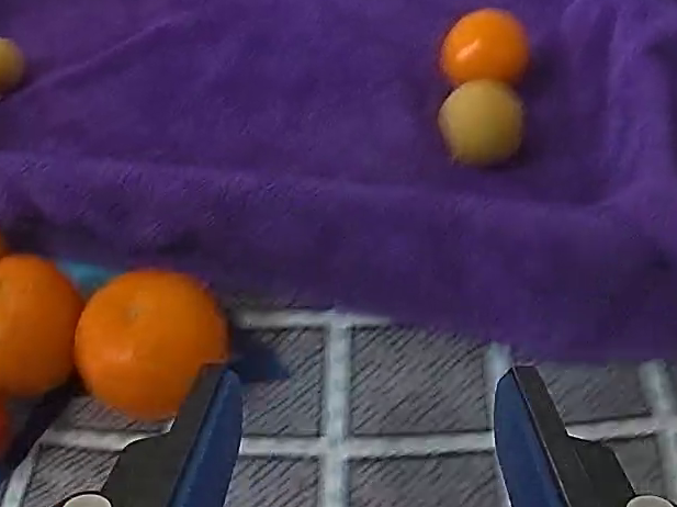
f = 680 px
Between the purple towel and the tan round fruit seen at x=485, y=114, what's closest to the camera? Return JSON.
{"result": "tan round fruit"}
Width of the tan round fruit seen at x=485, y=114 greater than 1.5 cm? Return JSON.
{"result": true}
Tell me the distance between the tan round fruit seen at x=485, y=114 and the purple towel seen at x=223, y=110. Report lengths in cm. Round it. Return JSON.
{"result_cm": 10}
